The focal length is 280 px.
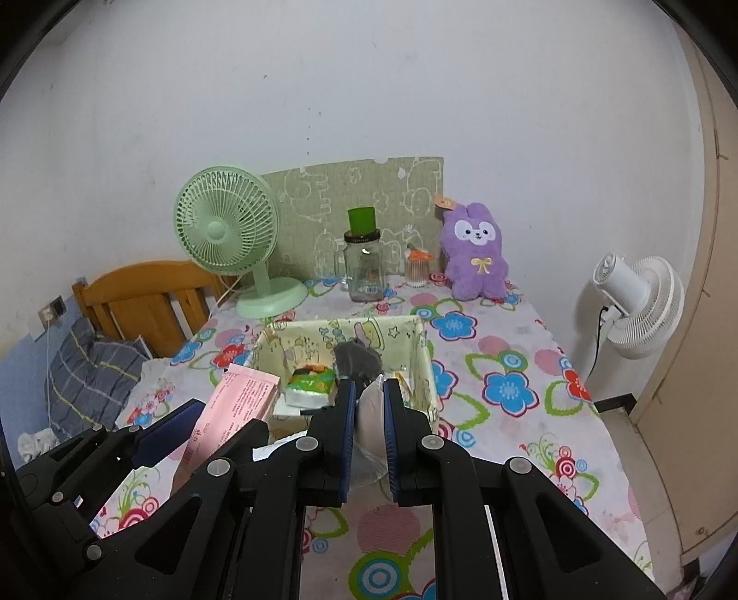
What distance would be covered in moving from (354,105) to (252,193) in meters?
0.31

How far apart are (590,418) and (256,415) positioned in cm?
38.1

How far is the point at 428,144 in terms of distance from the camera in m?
0.53

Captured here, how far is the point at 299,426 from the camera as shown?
0.716ft

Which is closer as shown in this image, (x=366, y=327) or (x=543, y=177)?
(x=366, y=327)

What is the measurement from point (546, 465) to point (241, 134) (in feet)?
2.75

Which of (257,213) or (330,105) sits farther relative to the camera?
(330,105)

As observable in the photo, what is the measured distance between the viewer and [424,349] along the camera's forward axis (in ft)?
0.93

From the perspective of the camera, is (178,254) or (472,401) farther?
(178,254)

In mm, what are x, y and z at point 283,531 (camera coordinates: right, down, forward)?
(-18, 46, 46)

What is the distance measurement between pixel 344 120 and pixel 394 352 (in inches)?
20.10

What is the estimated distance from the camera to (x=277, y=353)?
1.159 ft

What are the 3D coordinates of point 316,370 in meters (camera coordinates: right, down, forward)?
(-0.062, 0.067, 0.342)

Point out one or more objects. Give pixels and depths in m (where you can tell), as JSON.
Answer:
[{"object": "white plastic pouch", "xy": [369, 415], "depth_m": 0.112}, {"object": "floral tablecloth", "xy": [508, 383], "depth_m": 0.350}, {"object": "white fan", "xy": [641, 304]}, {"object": "green packet", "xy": [312, 383], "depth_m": 0.314}]

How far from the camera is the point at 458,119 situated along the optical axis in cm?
49.4

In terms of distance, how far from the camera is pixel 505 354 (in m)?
0.40

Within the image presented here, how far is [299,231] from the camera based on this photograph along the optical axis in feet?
2.18

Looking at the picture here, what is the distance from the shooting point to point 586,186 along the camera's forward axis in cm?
51.9
